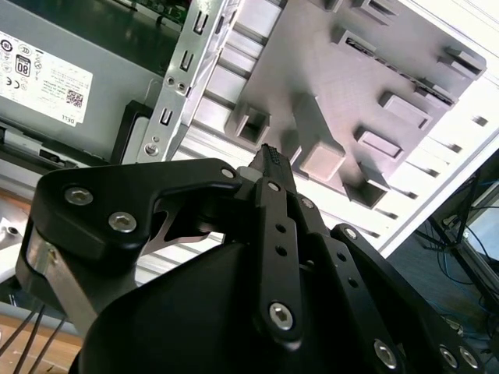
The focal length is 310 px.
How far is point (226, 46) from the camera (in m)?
0.330
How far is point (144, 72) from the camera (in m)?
0.193
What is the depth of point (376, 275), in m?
0.106
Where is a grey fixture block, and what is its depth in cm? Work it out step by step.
Pixel: (391, 101)
Endpoints: (382, 96), (428, 124)
Apparent size = sqrt((428 - 382)**2 + (124 - 96)**2) = 54 px
Real size ~ 6.3 cm
Depth = focal length * real size / apparent size = 310 * 6.3 / 54 = 36.2 cm
